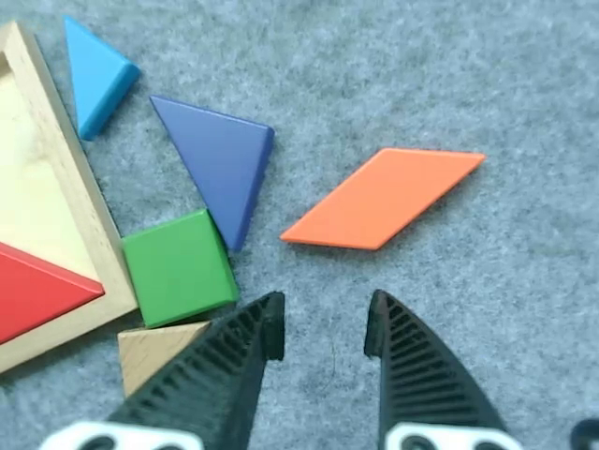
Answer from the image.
Input: Which side of the image centre has room free of the green square, right or left? Return JSON.
Output: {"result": "right"}
Input: Suppose someone exchanges the positions of the orange parallelogram and the green square; where would the green square sit relative to the orange parallelogram in the photo, left or right? Return JSON.
Output: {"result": "right"}
Input: Measuring horizontal pixel position from the image's left edge, is the purple triangle at (220, 159) farther from that edge than the orange parallelogram? Return JSON.
Output: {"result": "no"}
Input: Working rightmost-first in the camera view, which should be grasped before the other, the purple triangle at (220, 159) or the light blue triangle at (94, 76)? Return JSON.
Output: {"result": "the purple triangle"}
Input: If the photo were a map with north at the top, would the green square be south of the orange parallelogram? Return JSON.
Output: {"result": "yes"}
